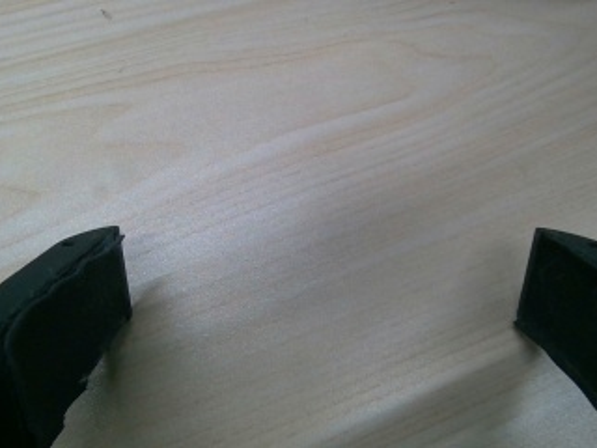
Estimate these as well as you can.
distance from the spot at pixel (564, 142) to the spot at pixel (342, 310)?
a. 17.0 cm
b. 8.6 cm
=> b.
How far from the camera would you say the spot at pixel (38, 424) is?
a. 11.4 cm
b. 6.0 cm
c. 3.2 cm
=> b.
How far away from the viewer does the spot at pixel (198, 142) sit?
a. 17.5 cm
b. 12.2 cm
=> b.
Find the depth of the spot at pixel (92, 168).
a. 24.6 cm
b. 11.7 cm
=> b.
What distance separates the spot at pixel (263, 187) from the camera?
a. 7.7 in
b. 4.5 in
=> b.
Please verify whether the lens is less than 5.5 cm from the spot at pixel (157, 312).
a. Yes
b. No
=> b.
